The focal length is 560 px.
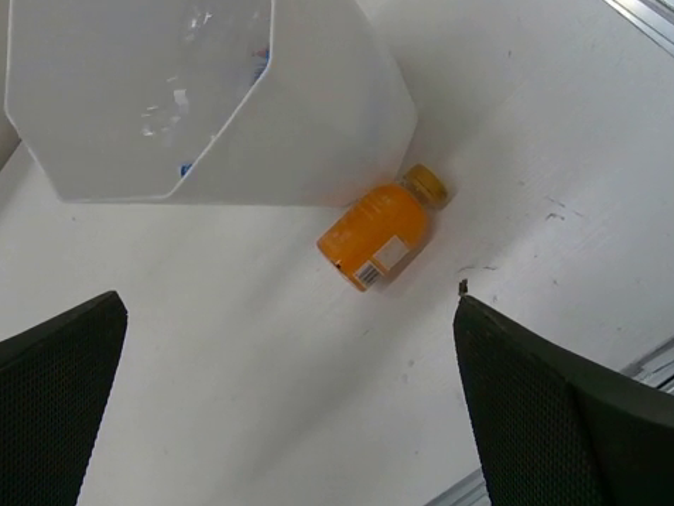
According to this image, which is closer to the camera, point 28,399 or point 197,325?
point 28,399

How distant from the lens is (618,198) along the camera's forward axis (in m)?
0.451

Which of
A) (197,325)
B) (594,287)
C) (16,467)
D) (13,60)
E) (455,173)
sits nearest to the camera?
(16,467)

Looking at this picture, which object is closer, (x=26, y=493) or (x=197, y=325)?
(x=26, y=493)

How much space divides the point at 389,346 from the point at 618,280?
205mm

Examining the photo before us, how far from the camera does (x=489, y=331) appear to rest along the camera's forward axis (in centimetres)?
12.4

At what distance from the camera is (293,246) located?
0.581m

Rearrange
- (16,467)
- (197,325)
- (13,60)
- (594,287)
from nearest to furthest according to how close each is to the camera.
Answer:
(16,467) → (13,60) → (594,287) → (197,325)

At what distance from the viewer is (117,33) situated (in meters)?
0.398

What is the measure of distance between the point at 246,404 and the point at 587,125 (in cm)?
43.1

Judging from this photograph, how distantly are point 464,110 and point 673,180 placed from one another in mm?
176

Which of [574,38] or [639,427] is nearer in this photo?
[639,427]

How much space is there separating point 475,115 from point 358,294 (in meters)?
0.200

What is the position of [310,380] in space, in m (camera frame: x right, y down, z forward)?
(-0.028, 0.131, 0.569)

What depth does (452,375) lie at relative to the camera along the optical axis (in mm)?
506

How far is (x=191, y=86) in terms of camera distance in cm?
46.5

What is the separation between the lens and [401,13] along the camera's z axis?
533 mm

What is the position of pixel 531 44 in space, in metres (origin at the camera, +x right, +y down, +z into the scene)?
(0.168, -0.180, 0.480)

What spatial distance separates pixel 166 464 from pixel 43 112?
45.3 centimetres

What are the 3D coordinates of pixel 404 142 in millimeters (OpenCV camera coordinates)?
(61, -101, 504)

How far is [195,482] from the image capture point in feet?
2.071

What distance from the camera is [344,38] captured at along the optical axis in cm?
34.6

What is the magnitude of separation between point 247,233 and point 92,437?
1.582 ft
